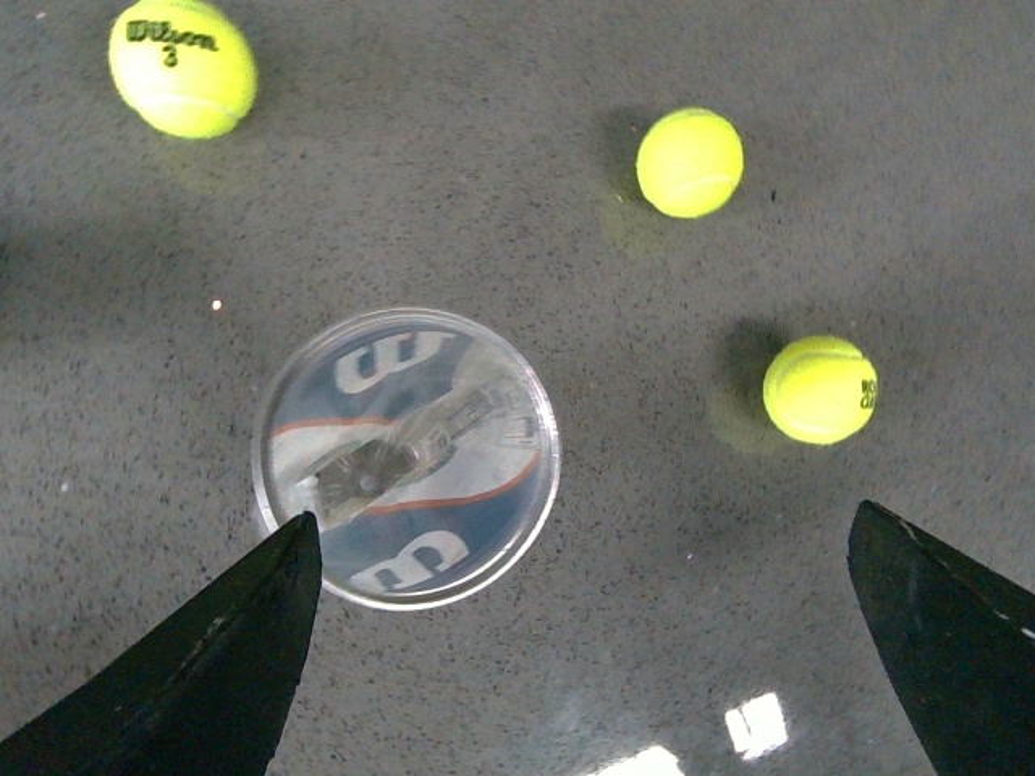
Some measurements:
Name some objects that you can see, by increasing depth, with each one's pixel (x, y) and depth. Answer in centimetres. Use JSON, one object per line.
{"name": "yellow tennis ball", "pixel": [183, 67], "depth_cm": 32.1}
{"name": "yellow tennis ball", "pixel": [820, 390], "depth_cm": 37.2}
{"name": "yellow tennis ball", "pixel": [691, 162], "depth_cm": 39.2}

